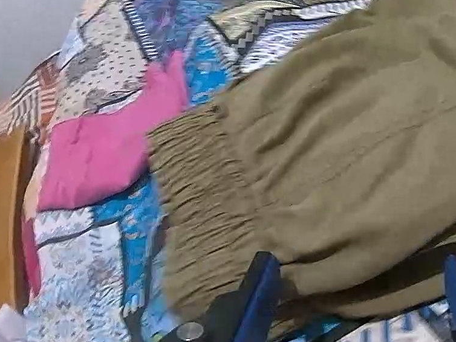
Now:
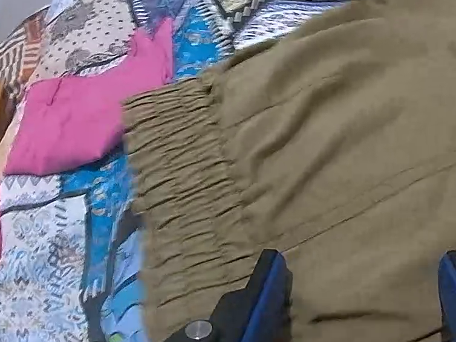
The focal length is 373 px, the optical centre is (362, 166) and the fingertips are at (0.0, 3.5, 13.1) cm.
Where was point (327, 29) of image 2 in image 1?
[321, 44]
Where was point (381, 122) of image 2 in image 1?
[374, 122]
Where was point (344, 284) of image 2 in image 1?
[348, 257]
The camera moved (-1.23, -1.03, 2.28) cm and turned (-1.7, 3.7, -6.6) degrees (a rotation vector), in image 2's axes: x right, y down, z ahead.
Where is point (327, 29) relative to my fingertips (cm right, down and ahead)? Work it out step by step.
Same point in image 1: (321, 44)
Lens distortion: too large to triangulate
Estimated depth ~ 23.7 cm
Right of the camera ~ -2.3 cm
Down from the camera ~ -9.1 cm
Offset = (right, down, depth) - fingertips = (-2.3, -9.1, 23.7) - (0.0, 3.5, 13.1) = (-2.3, -12.6, 10.6) cm
Between the fingers? no
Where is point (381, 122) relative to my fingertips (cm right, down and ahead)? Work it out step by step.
Same point in image 1: (374, 122)
Lens distortion: small
Corrected for the turn = (374, 122) rotated by (1.7, -3.7, 6.6) degrees = (356, 111)
Shift in x = 356 - 381 = -25 px
Pixels from centre = 356 - 362 = -6 px
Depth = (focal length * move right - pixels from centre * move ahead) / shift = (373 * (-1.23) - (-6) * 2.28) / (-25) = (-458.79 - (-13.68)) / (-25) = -445.11 / (-25) = 17.8 cm
Right of the camera = (x - centre x) * depth / focal length = (381 - 362) * 17.8 / 373 = 0.9 cm
Down from the camera = (y - centre y) * depth / focal length = (122 - 166) * 17.8 / 373 = -2.1 cm
Offset = (right, down, depth) - fingertips = (0.9, -2.1, 17.8) - (0.0, 3.5, 13.1) = (0.9, -5.6, 4.7) cm
Between the fingers? no
